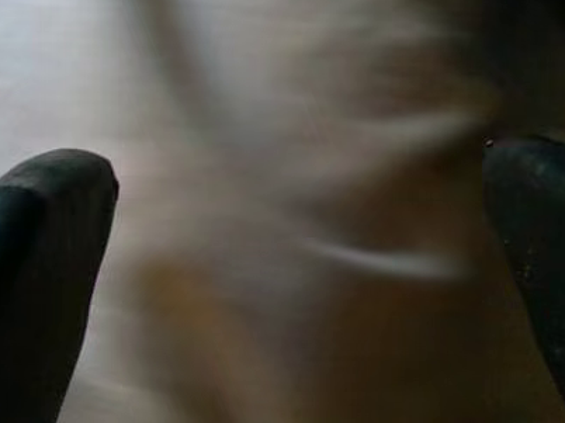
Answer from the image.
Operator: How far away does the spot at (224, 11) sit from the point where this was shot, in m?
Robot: It's 0.176 meters away.
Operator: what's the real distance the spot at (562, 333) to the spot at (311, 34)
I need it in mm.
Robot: About 121 millimeters.
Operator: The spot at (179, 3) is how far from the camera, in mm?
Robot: Estimated at 179 millimeters.
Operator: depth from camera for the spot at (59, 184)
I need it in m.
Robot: Roughly 0.078 meters from the viewpoint.
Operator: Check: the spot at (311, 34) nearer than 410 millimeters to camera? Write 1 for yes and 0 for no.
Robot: 1
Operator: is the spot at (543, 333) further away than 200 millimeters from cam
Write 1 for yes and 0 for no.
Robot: 0
